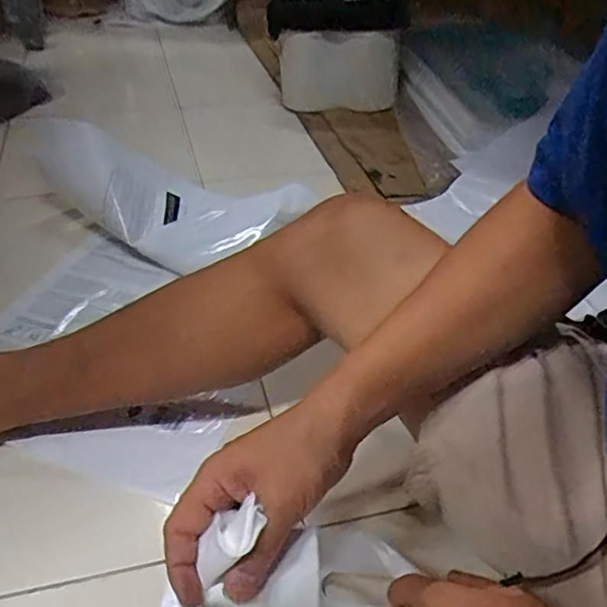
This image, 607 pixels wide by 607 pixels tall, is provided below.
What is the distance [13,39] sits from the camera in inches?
52.11

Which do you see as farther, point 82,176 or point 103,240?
point 82,176

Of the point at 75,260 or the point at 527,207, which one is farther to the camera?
the point at 75,260

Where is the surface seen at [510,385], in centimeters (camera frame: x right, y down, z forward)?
(14.3, 5.7, 42.6)

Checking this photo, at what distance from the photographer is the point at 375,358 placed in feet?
1.234

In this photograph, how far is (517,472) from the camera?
1.339ft

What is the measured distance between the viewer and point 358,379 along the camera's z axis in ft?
1.217

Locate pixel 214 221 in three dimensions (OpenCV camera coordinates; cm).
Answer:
(-11.4, -10.5, 78.5)

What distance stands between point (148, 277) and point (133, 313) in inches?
9.07

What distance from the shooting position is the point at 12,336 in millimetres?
660

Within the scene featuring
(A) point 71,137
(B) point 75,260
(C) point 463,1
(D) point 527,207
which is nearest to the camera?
(D) point 527,207

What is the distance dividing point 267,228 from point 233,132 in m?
0.636

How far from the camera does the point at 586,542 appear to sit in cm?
38.4

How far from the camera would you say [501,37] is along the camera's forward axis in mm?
1150

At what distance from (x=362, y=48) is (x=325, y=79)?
0.096m

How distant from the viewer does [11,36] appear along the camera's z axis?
129.0cm

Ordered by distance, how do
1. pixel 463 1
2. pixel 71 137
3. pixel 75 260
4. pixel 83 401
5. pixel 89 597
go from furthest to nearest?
pixel 463 1 → pixel 71 137 → pixel 75 260 → pixel 83 401 → pixel 89 597

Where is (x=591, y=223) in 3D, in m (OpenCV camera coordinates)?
(0.177, -0.049, 0.377)

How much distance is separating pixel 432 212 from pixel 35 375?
0.605m

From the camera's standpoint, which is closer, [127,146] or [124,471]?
[124,471]

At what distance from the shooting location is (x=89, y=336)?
51.8 centimetres

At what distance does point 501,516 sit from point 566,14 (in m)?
1.021

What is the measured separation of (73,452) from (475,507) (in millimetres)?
344
